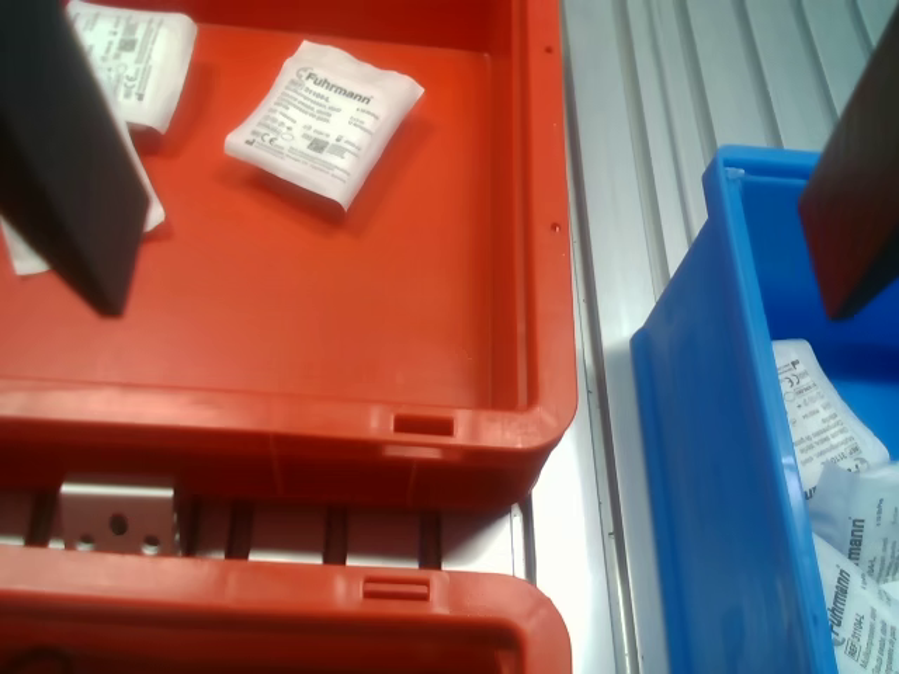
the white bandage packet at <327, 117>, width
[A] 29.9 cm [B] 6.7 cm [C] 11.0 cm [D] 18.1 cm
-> [B]
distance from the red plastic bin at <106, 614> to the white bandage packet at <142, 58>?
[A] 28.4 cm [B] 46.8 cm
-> [A]
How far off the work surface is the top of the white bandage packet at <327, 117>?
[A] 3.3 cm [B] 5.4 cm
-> [A]
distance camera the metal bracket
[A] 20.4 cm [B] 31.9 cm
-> [B]
